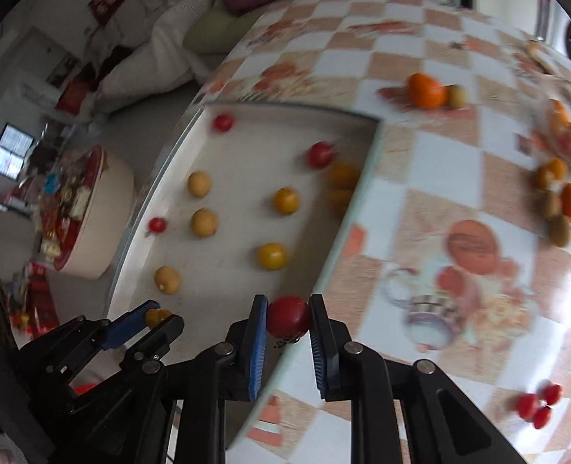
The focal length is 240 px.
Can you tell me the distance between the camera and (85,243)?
86.6 cm

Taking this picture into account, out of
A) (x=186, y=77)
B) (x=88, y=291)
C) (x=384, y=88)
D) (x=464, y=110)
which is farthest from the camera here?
(x=88, y=291)

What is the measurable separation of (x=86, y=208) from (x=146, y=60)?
2.880 feet

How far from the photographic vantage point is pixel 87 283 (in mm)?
1188

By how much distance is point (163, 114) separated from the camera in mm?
1391

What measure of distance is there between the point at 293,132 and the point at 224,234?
11.9 cm

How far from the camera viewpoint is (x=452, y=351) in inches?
4.97

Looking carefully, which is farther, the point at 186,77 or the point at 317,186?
the point at 186,77

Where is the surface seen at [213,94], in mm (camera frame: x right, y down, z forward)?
(-106, -205, 306)

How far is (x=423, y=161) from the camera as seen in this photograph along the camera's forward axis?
17.3 cm

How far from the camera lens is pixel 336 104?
0.221 m

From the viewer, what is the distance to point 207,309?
0.655ft

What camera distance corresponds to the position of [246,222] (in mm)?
211

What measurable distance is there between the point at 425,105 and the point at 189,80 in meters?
1.338

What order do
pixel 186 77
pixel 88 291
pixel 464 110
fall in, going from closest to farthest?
pixel 464 110, pixel 186 77, pixel 88 291

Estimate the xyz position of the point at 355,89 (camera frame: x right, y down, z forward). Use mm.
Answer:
(74, -153, 219)

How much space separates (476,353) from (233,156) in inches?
11.23

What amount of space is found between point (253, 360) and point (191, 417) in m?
0.031

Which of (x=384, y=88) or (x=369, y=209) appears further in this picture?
(x=384, y=88)

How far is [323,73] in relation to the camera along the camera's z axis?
241 millimetres

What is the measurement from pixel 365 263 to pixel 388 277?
0.066ft

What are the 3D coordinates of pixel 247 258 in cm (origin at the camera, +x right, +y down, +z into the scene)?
(-3.1, 2.2, 20.0)

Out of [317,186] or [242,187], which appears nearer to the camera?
[317,186]
